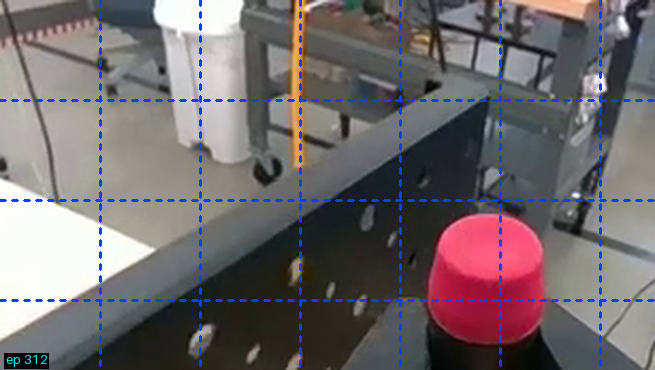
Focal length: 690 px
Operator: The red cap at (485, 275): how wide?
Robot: 1.5 cm
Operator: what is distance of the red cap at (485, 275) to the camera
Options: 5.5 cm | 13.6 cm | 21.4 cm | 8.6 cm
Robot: 8.6 cm
